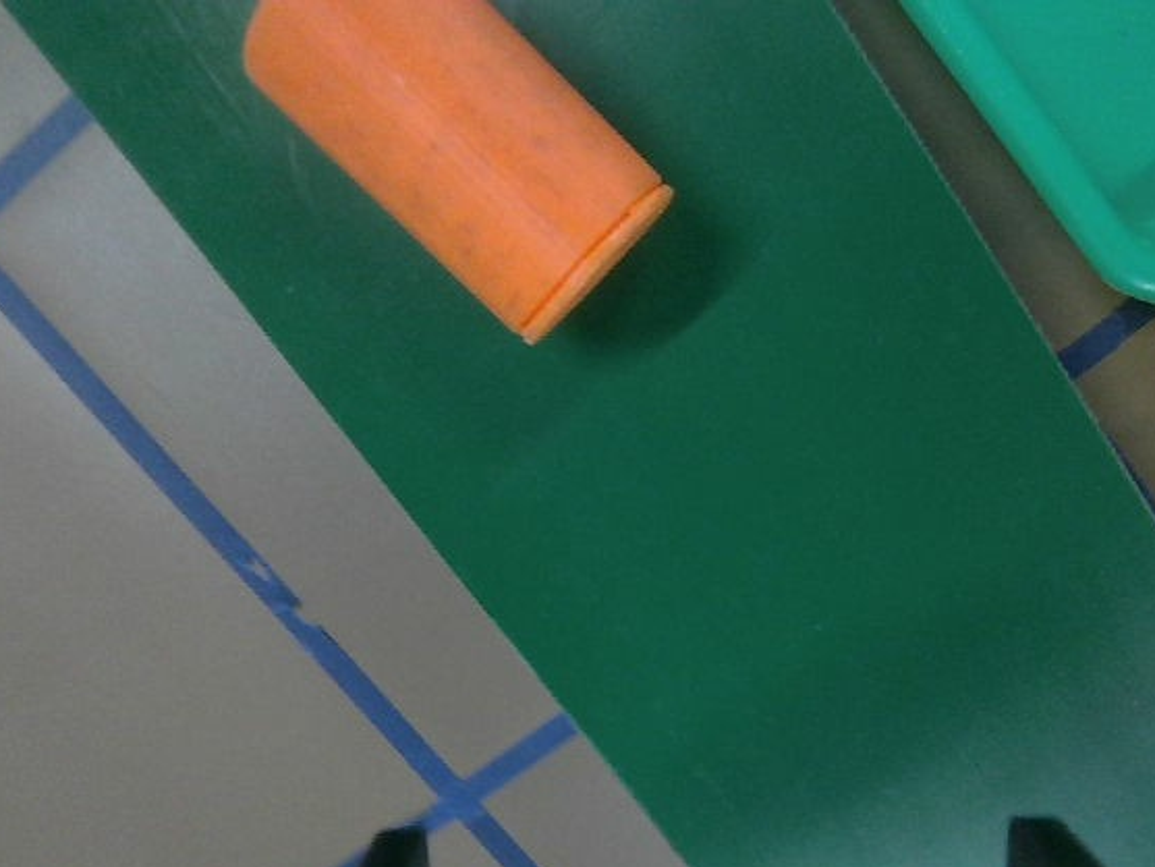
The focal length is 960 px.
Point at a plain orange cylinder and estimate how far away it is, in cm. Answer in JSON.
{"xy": [432, 102], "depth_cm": 18.5}
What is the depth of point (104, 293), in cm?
30.0
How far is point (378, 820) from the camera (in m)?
0.339
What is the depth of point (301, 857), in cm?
34.3
